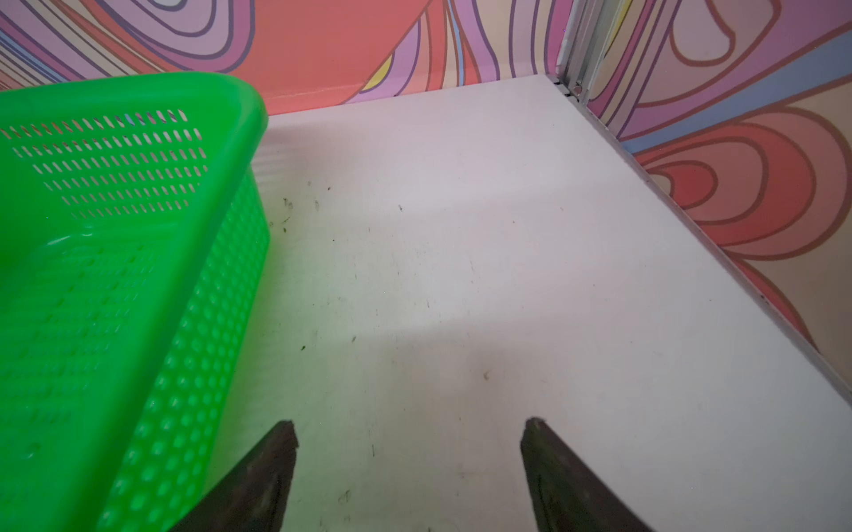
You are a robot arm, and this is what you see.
State the distance between the gripper fingertips and the perforated green plastic basket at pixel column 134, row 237.
=> About 27.6 centimetres
